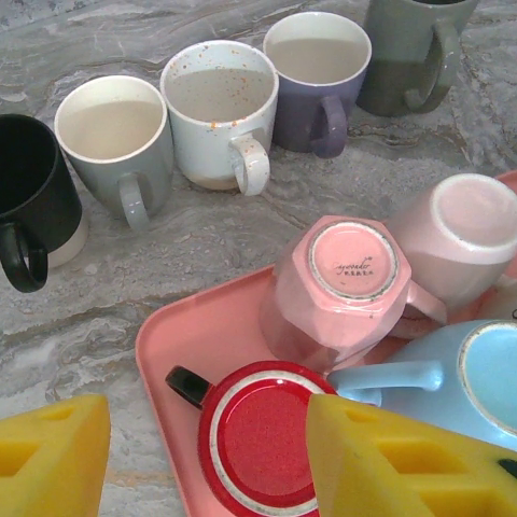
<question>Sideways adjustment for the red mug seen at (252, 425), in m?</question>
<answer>0.024 meters right.</answer>
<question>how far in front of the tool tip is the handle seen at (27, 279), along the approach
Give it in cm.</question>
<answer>About 17.6 centimeters.</answer>
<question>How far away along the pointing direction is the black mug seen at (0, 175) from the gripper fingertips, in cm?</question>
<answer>About 25.2 centimeters.</answer>
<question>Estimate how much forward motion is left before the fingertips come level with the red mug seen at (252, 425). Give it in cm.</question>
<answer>About 9.1 centimeters.</answer>
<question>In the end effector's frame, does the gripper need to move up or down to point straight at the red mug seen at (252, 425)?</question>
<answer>Down.</answer>
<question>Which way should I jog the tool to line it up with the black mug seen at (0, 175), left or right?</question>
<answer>Left.</answer>
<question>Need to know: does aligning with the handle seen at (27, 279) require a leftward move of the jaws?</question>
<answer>Yes.</answer>
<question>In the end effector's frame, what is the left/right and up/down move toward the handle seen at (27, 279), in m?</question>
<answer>0.119 meters left / 0.061 meters down.</answer>
